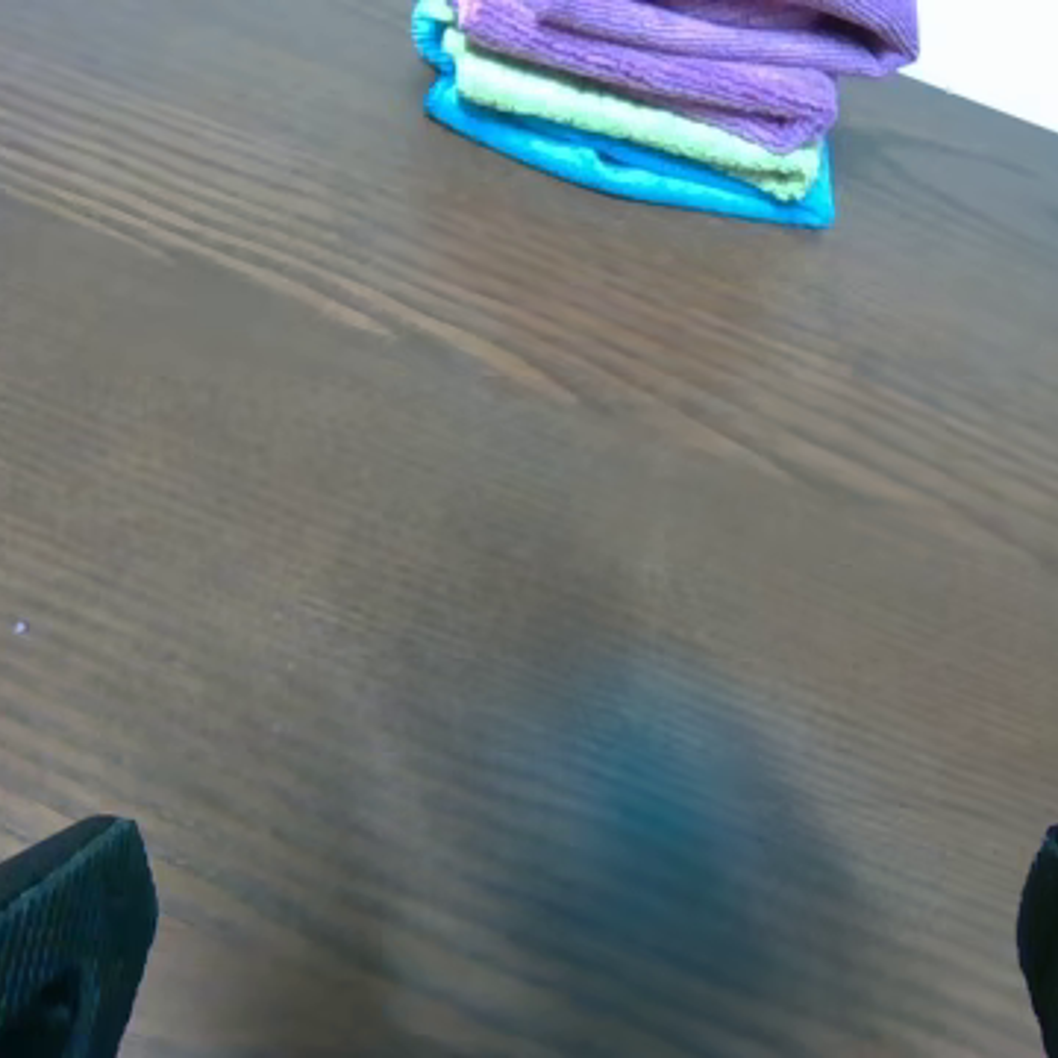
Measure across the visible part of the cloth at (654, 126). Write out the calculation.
Real size ~ 14.9 cm
Edges: (454, 64), (815, 177)
Apparent size = sqrt((815 - 454)**2 + (177 - 64)**2) = 378 px
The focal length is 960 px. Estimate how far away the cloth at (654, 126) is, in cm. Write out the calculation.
Distance = focal length * real size / apparent size = 960 * 14.9 / 378 = 37.8 cm
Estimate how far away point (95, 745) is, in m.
0.204
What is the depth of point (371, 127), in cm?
37.2
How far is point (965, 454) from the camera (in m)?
0.338
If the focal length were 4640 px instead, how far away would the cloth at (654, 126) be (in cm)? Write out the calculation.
Distance = focal length * real size / apparent size = 4640 * 14.9 / 378 = 182.9 cm
